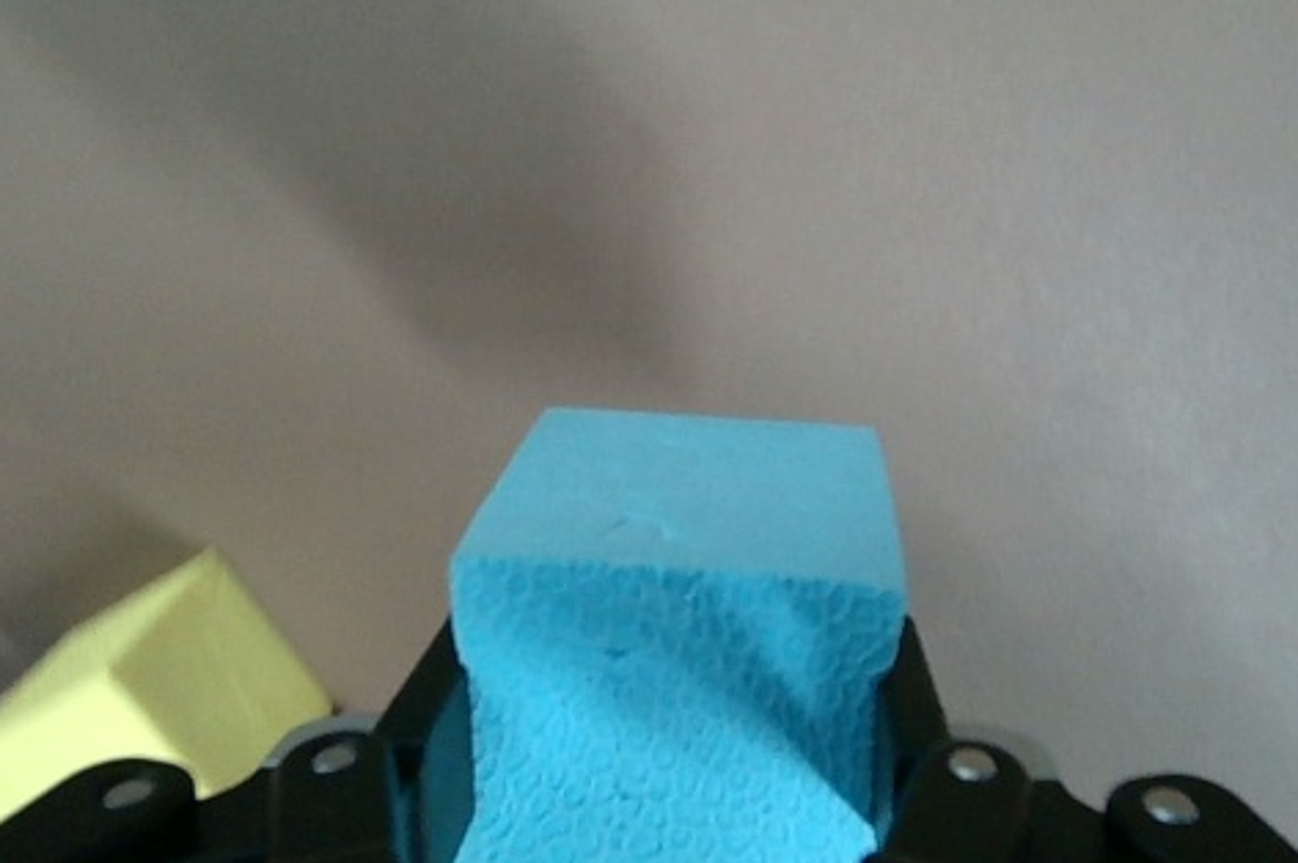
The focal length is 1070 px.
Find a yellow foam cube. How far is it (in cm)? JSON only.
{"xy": [180, 671], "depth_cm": 28.7}
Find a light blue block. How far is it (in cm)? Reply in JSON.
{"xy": [680, 586], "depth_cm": 13.1}
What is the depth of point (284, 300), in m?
0.30
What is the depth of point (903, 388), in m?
0.30
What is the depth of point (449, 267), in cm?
29.7
